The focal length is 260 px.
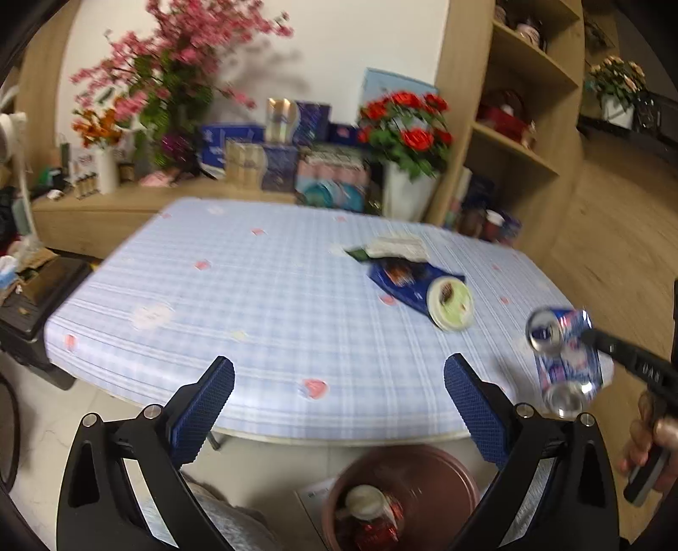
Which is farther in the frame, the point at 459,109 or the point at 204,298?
the point at 459,109

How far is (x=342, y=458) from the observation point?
615 millimetres

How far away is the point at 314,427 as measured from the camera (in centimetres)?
24.3

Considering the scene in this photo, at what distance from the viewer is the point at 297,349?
0.311 meters

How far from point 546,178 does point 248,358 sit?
1068mm

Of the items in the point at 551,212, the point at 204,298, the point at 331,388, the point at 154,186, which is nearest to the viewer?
the point at 331,388

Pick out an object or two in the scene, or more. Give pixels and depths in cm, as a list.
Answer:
- round brown plastic bin (445, 468): 34.4 cm
- checked table (254, 305): 35.9 cm

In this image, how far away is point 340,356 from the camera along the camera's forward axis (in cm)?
31.4

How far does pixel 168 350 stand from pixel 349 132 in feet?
2.846

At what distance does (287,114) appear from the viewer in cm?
72.1

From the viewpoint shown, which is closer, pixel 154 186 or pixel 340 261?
pixel 340 261

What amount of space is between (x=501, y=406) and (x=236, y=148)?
0.957 metres

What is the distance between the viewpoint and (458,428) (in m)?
0.259

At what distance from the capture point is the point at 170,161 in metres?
0.808

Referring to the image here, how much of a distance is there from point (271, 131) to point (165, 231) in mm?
505

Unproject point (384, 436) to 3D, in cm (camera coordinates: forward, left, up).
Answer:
(24.9, -5.2, -17.1)

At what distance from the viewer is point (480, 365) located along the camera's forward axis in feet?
1.095

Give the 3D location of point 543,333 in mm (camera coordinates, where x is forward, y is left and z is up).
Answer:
(197, -208, -52)
